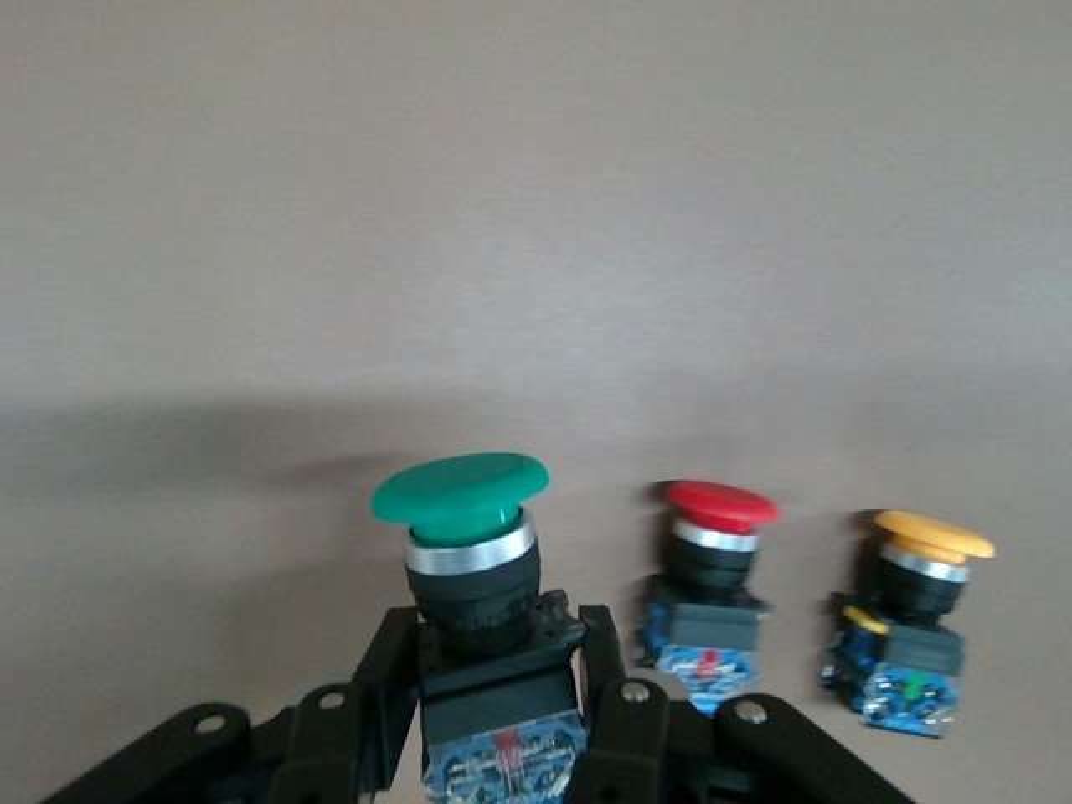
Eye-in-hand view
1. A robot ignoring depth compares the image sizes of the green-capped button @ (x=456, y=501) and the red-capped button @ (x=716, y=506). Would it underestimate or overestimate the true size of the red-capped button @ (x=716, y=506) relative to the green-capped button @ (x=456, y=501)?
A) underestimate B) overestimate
A)
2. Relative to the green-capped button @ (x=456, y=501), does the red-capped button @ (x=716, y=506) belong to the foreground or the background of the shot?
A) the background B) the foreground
A)
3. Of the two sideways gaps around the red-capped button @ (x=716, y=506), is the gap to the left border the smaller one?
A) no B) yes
A)
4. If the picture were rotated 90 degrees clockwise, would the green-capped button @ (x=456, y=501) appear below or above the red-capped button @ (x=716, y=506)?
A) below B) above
B)
